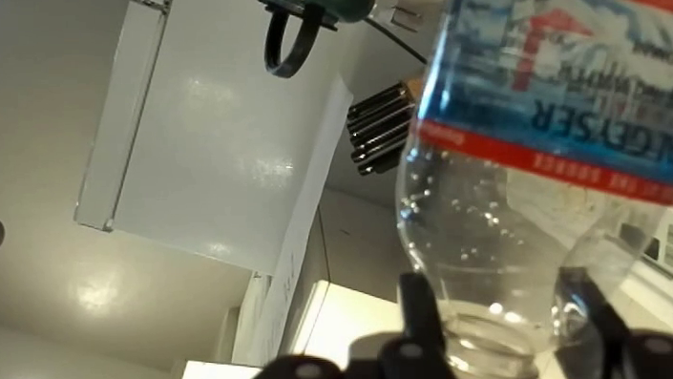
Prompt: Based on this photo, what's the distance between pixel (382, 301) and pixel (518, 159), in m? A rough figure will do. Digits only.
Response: 0.91

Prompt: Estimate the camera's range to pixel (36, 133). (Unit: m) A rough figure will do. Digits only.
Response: 2.44

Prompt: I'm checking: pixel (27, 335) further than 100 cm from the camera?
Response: yes

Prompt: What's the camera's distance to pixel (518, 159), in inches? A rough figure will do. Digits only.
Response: 5

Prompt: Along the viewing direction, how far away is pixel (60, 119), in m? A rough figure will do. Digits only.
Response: 2.45

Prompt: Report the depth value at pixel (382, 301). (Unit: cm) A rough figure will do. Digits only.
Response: 102

